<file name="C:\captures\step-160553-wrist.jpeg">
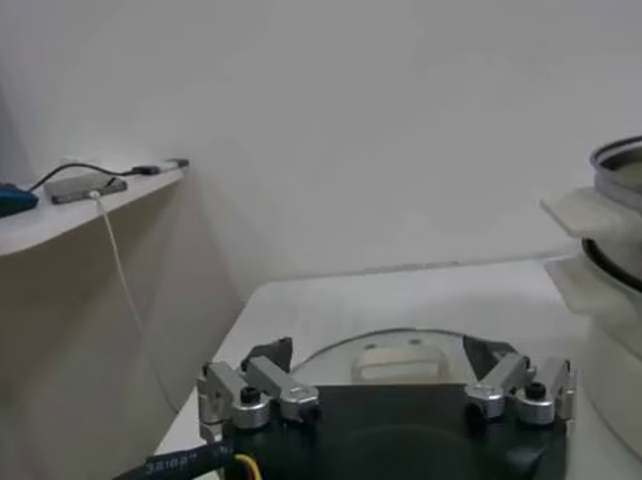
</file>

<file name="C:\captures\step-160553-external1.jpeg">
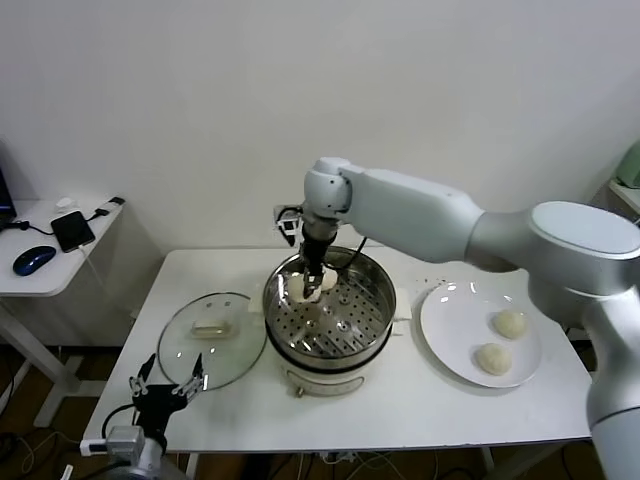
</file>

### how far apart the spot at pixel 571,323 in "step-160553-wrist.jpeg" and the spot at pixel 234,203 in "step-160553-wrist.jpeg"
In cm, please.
The 3D distance between the spot at pixel 571,323 in "step-160553-wrist.jpeg" and the spot at pixel 234,203 in "step-160553-wrist.jpeg" comes to 53.1cm.

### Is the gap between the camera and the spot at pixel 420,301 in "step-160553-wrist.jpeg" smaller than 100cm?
Yes.

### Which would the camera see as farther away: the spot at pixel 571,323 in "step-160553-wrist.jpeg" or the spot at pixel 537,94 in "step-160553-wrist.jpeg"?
For the spot at pixel 571,323 in "step-160553-wrist.jpeg" versus the spot at pixel 537,94 in "step-160553-wrist.jpeg", the deeper object is the spot at pixel 537,94 in "step-160553-wrist.jpeg".

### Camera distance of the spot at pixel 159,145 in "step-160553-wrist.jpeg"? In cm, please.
From the lens, the spot at pixel 159,145 in "step-160553-wrist.jpeg" is about 72.7cm away.

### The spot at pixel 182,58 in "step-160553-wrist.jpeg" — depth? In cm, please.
From the lens, the spot at pixel 182,58 in "step-160553-wrist.jpeg" is about 67.5cm away.

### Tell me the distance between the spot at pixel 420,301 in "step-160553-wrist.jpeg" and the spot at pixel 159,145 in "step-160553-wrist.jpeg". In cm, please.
Straight-line distance, the spot at pixel 420,301 in "step-160553-wrist.jpeg" to the spot at pixel 159,145 in "step-160553-wrist.jpeg": 48.9cm.

